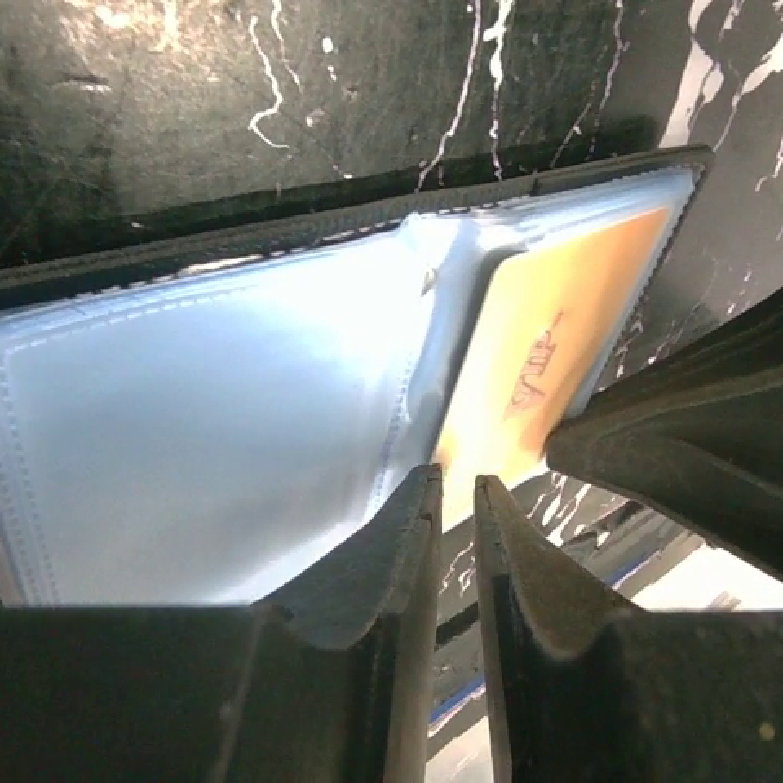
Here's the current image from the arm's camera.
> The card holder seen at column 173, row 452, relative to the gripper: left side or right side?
I'd say left.
